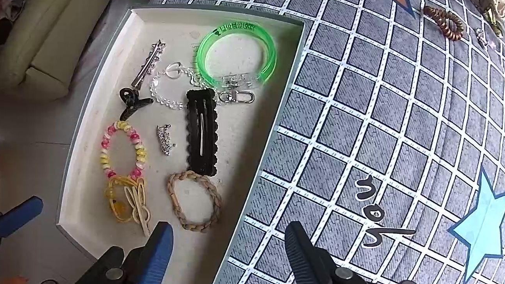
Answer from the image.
Set the gripper width for the black hair clip located at (x=200, y=102): how wide is it, in centimetres? Leave out the unit.
2.7

Depth to the white tray, please. In centimetres, please. Leave out the unit.
26.8

Measure longest side of the black hair clip located at (x=200, y=102). In centimetres, please. Leave out the unit.
8.0

